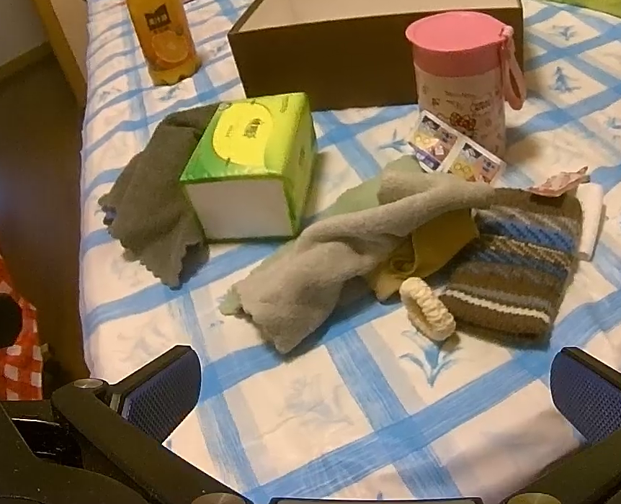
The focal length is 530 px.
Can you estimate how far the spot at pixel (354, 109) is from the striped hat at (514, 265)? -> 32.4 centimeters.
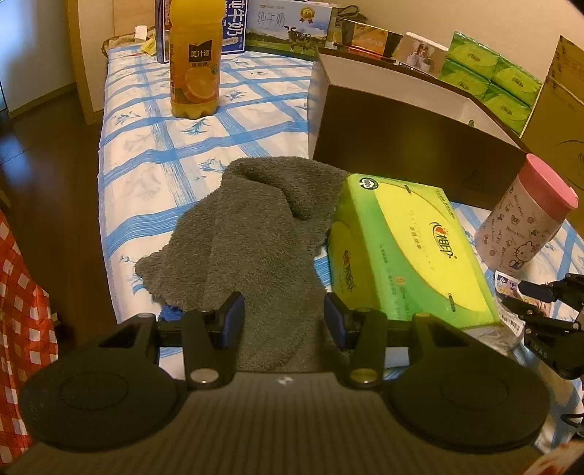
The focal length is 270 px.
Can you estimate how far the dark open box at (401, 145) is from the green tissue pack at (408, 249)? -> 17.5 centimeters.
